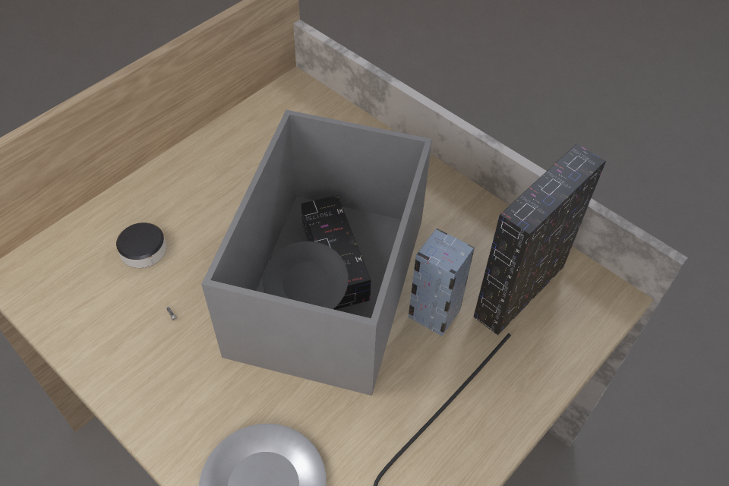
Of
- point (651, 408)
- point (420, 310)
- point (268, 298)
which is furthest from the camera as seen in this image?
point (651, 408)

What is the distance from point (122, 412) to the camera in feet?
3.870

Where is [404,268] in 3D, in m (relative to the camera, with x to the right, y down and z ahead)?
(0.069, 0.044, 1.276)

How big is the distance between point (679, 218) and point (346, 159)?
1.419 m

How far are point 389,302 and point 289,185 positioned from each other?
35.7 centimetres

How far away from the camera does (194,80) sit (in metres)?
1.475

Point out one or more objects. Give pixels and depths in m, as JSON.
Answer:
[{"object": "box", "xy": [440, 281], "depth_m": 1.161}]

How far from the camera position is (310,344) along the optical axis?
1123 mm

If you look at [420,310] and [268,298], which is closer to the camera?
[268,298]

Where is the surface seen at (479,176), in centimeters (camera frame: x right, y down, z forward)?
(22.8, -13.2, 146.9)

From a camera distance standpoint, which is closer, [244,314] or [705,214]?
[244,314]

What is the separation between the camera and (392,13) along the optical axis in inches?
115.42

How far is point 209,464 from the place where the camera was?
3.662 ft

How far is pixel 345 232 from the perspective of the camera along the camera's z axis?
4.335 ft

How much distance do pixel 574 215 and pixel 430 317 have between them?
28.8 centimetres

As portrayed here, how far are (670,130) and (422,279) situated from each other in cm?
173.5

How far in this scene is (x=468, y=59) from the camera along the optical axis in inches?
108.98

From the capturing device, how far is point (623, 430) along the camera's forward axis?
1.890 m
